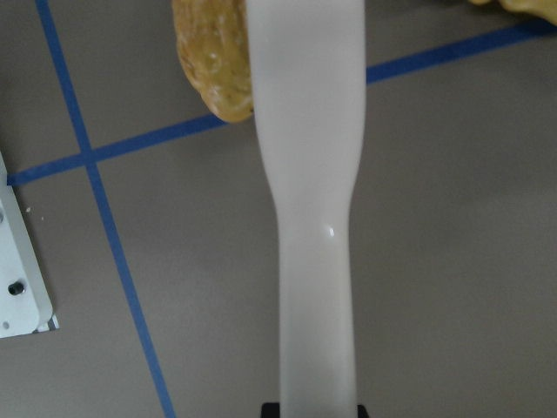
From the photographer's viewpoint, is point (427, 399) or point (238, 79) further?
point (427, 399)

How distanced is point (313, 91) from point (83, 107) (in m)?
0.239

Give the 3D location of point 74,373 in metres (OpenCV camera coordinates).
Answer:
(-0.178, 0.144, 0.348)

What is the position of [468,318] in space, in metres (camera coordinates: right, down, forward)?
(0.121, 0.071, 0.258)

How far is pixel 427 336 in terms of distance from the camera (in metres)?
0.267

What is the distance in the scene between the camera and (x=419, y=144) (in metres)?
0.245

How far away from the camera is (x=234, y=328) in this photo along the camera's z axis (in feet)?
0.989

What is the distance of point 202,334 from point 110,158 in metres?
0.151

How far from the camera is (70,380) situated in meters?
0.351

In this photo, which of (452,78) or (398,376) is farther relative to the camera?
(398,376)

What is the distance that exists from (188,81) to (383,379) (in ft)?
0.805

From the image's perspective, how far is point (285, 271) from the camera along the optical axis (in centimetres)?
12.5

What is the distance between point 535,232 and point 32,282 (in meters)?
0.369

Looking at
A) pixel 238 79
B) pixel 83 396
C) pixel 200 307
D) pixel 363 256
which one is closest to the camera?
pixel 238 79

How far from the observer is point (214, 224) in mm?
290

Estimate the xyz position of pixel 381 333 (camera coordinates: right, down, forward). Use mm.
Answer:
(69, 86, 274)

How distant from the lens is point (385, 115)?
247mm

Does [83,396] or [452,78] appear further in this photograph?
[83,396]

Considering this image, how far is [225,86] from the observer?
221mm

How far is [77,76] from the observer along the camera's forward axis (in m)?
0.295

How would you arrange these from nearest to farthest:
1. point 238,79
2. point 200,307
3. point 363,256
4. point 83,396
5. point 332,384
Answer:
1. point 332,384
2. point 238,79
3. point 363,256
4. point 200,307
5. point 83,396

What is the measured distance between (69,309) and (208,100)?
22.7 cm

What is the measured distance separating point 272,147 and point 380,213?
15.0cm
